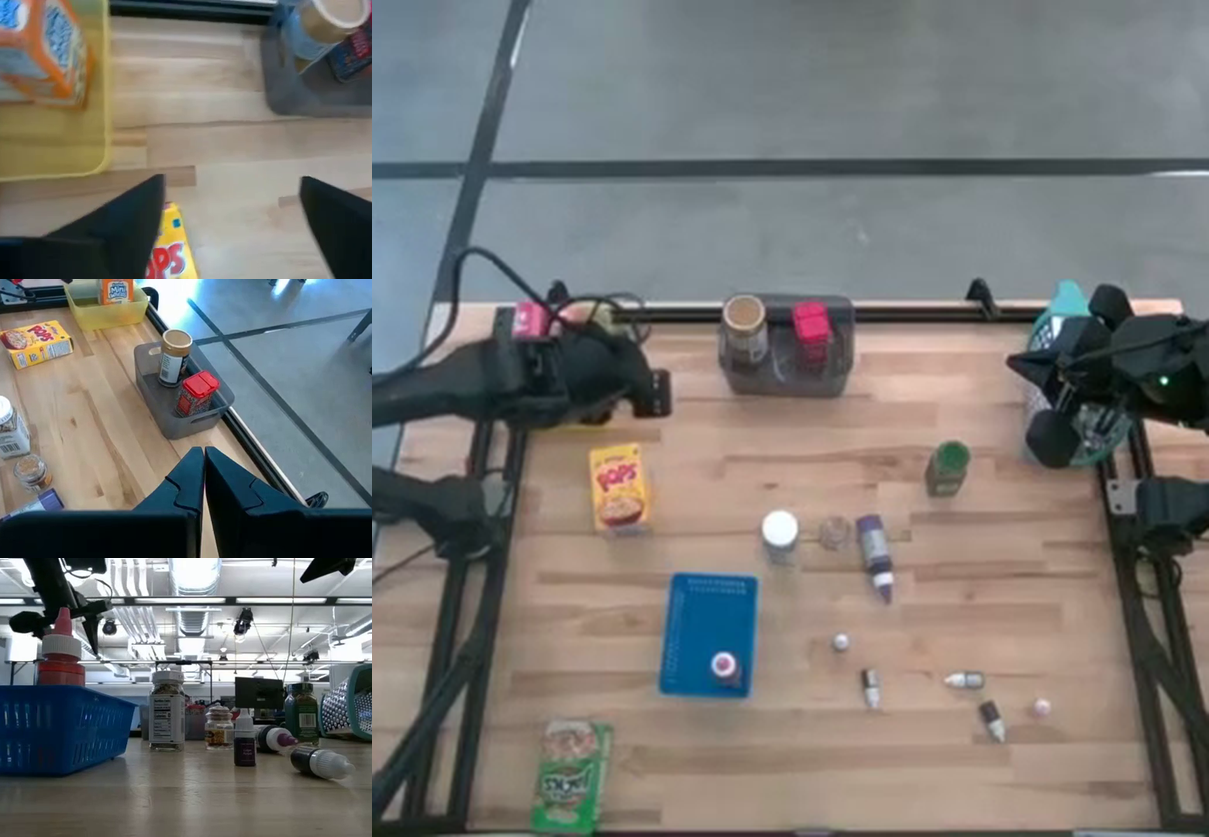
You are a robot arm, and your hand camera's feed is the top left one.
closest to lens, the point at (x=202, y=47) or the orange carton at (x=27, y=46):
the orange carton at (x=27, y=46)
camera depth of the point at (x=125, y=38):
0.306m
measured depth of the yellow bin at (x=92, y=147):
0.276m
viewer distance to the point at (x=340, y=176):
0.301m
